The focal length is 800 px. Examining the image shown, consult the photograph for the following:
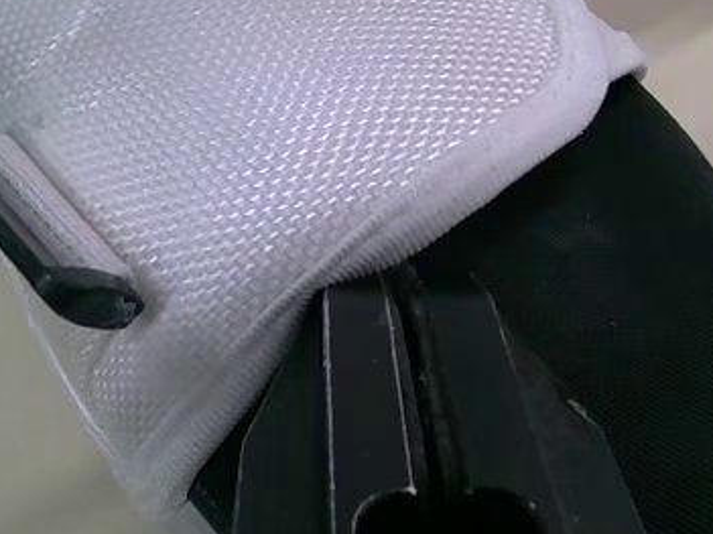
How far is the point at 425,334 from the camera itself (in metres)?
0.07

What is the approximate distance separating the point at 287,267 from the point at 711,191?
6.9cm

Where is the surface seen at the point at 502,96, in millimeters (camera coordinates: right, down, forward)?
(17, -20, 92)

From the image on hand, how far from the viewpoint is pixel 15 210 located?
83mm

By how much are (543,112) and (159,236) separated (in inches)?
1.81

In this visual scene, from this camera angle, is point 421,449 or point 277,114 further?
point 277,114

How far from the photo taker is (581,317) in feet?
0.34

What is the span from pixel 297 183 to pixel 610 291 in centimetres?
4.6

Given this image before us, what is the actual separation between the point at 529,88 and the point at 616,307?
3.1 cm

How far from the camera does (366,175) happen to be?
0.275ft

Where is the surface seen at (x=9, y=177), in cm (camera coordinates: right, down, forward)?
(-3.8, -1.0, 8.4)

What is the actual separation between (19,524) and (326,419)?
0.172 ft

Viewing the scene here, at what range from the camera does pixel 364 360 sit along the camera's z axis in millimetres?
69

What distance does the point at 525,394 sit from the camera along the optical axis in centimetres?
6.9

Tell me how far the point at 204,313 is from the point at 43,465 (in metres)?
0.03

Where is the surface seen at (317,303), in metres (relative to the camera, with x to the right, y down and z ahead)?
(-0.004, 0.003, 0.077)

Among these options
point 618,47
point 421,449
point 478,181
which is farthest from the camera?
point 618,47

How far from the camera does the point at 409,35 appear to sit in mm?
95

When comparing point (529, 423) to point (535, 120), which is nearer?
point (529, 423)

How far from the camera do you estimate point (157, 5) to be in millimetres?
97

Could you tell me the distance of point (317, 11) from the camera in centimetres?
9.7

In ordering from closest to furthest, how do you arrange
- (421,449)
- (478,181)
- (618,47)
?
1. (421,449)
2. (478,181)
3. (618,47)

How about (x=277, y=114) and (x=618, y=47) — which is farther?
(x=618, y=47)
